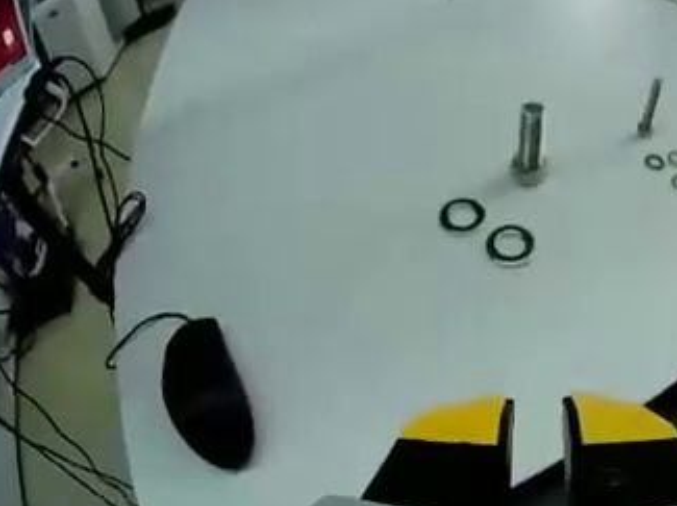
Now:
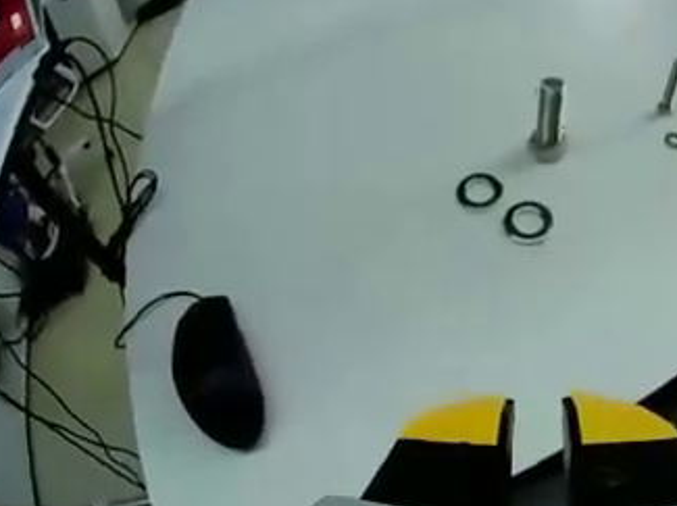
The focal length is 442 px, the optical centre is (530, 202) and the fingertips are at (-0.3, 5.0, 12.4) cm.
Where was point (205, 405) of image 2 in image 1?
[196, 425]
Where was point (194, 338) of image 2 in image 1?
[184, 359]
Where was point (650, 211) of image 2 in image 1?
[632, 232]
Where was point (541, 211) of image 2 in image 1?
[523, 234]
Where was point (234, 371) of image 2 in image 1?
[224, 393]
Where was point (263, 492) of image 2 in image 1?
out of view
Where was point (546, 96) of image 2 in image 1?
[527, 121]
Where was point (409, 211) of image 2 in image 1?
[393, 233]
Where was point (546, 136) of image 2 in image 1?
[528, 160]
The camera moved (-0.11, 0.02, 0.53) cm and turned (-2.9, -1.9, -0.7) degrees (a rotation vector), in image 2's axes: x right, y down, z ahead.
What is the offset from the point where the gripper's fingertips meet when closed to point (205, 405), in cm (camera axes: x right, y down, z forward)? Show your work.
In image 1: (196, 425)
Lens distortion: too large to triangulate
Depth by eye: about 19.7 cm
Right of the camera: about -20.2 cm
Down from the camera: about 12.6 cm
Offset = (right, down, depth) - fingertips = (-20.2, 12.6, 19.7) - (-0.3, 5.0, 12.4) = (-19.9, 7.6, 7.3) cm
Between the fingers? no
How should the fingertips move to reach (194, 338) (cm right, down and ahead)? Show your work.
In image 1: (184, 359)
Lens distortion: too large to triangulate
Depth by eye: about 22.5 cm
Right of the camera: about -22.8 cm
Down from the camera: about 9.2 cm
Offset = (right, down, depth) - fingertips = (-22.8, 9.2, 22.5) - (-0.3, 5.0, 12.4) = (-22.5, 4.2, 10.1) cm
Between the fingers? no
